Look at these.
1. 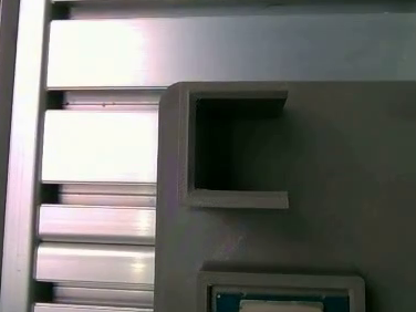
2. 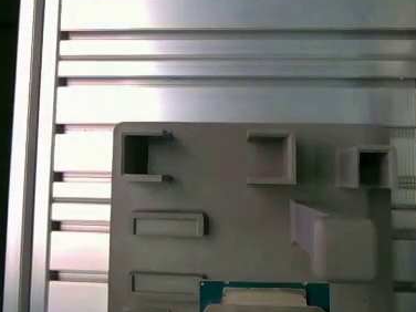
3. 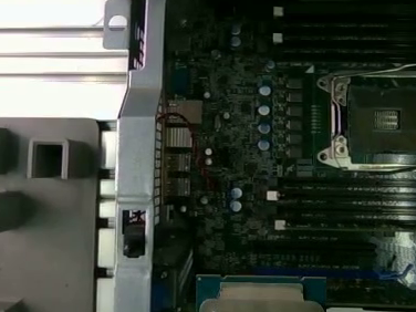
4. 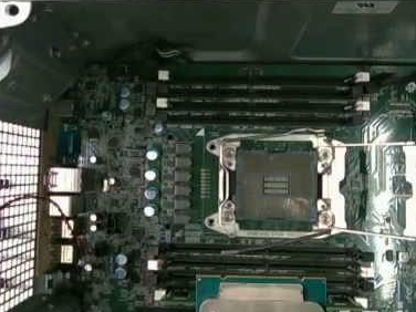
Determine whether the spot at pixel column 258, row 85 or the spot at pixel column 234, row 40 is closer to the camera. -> the spot at pixel column 234, row 40
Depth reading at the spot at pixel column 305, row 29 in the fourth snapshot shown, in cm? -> 24.6 cm
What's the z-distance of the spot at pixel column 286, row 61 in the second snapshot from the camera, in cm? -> 35.1 cm
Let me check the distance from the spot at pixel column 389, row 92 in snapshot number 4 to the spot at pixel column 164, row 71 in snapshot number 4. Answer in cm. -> 16.7 cm
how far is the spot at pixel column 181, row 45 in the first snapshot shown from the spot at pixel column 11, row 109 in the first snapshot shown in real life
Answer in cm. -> 7.8 cm
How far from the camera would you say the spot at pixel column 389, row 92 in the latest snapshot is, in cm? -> 32.1 cm
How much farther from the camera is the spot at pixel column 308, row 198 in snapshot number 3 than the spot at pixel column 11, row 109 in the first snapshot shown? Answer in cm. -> 14.2 cm
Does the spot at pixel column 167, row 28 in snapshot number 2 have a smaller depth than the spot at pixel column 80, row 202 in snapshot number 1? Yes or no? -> no
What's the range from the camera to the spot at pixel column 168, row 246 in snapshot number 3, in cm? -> 27.2 cm
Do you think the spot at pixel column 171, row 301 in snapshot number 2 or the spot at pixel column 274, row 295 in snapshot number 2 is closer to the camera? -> the spot at pixel column 274, row 295 in snapshot number 2
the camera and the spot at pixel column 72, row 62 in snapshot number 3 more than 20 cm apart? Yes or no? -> yes
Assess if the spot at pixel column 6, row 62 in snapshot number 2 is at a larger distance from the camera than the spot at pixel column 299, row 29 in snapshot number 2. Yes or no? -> yes
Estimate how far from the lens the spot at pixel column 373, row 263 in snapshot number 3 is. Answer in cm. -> 32.4 cm
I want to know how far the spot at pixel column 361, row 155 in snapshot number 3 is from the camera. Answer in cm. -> 32.6 cm
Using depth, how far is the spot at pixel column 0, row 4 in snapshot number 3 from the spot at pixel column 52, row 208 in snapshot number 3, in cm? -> 18.1 cm
